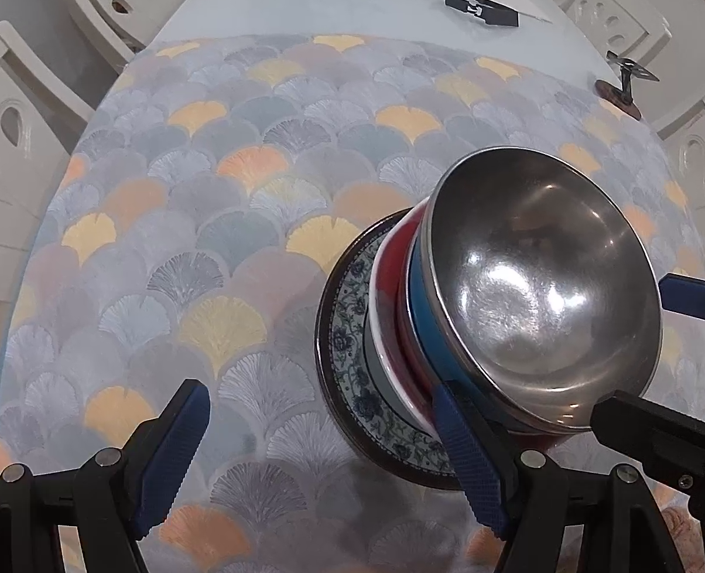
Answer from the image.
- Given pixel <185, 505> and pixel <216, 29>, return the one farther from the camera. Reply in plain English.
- Pixel <216, 29> is more distant.
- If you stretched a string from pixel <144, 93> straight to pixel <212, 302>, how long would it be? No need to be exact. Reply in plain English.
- My estimate is 10 in.
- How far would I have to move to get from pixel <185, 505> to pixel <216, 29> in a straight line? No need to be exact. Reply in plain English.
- 20 in
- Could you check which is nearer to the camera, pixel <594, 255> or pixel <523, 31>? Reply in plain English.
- Should be pixel <594, 255>.
